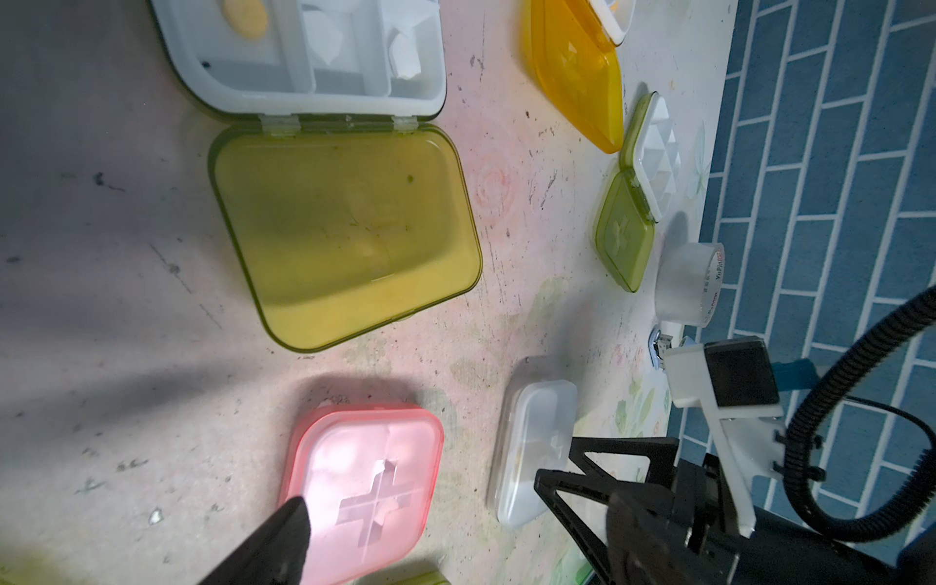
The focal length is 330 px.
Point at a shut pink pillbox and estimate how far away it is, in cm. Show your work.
Location: (361, 486)
Edges: (280, 494), (433, 494)
Size in the image = 433 − 280 = 153 px
Actual size ≈ 7.1 cm
Distance = focal length × actual size / size in the image = 330 × 7.1 / 153 = 15.3 cm
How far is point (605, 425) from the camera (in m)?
0.357
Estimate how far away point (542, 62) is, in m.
0.172
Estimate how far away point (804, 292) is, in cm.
44.5
